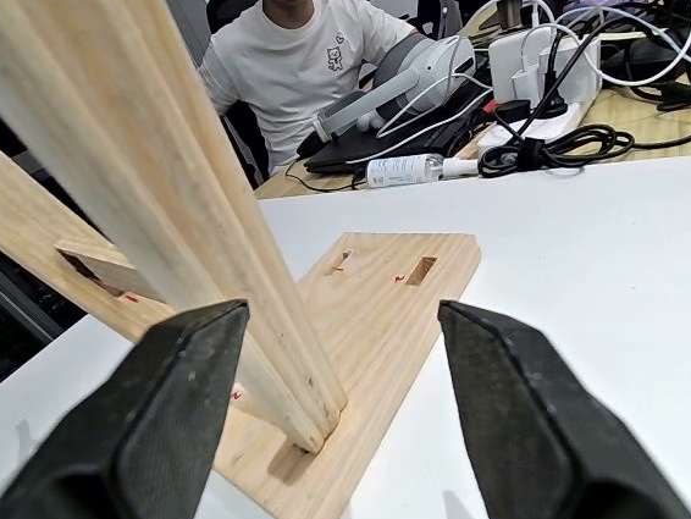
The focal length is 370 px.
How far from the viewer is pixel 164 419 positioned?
5.8 cm

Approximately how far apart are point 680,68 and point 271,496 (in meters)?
0.631

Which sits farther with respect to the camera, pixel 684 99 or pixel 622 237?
pixel 684 99

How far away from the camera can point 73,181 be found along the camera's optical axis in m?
0.098

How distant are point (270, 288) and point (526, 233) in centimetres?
25.9

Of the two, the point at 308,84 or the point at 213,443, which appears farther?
the point at 308,84

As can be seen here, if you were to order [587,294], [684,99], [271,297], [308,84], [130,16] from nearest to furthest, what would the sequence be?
[130,16] < [271,297] < [587,294] < [684,99] < [308,84]

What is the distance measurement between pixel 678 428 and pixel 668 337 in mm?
57

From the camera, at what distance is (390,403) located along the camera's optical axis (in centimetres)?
21.6

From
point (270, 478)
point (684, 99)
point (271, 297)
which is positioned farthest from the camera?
point (684, 99)

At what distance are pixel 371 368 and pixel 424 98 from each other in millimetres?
503

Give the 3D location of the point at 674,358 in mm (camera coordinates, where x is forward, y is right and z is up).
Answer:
(193, 173, -52)

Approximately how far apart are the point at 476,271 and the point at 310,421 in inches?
7.43

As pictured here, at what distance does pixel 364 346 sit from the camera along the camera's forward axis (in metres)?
0.248

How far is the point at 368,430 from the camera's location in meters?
0.202

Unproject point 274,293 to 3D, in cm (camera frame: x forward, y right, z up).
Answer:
(14.5, -2.8, -1.4)

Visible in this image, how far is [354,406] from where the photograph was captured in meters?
0.210

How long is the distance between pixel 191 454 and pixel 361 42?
1.274 metres

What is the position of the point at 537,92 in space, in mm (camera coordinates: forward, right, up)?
(477, 237, 205)

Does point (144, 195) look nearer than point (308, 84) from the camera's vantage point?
Yes

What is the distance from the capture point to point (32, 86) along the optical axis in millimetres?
84

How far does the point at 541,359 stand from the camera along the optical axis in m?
0.064

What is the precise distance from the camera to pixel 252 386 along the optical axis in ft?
0.522
